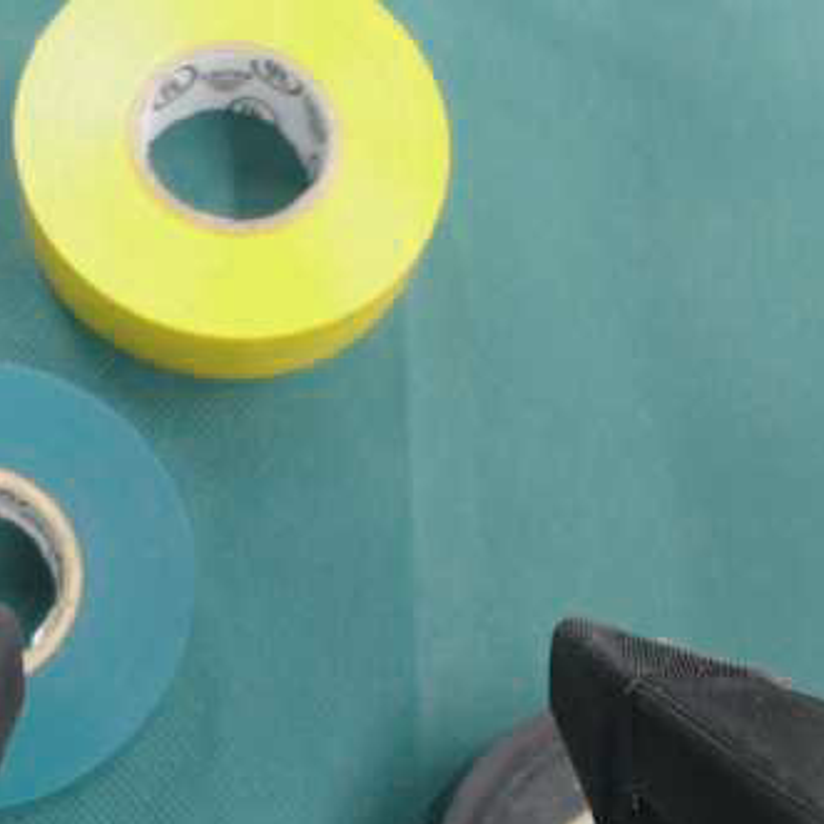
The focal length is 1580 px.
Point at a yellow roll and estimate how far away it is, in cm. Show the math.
Position in the image: (210, 297)
Edges: (23, 189), (444, 189)
Span in pixels = 444 - 23 = 421 px
True span ≈ 7.1 cm
Distance from the camera = focal length × true span / span in pixels = 1580 × 7.1 / 421 = 26.6 cm
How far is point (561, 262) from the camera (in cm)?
29.1
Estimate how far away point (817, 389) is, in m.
0.290
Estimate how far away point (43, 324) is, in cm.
27.7
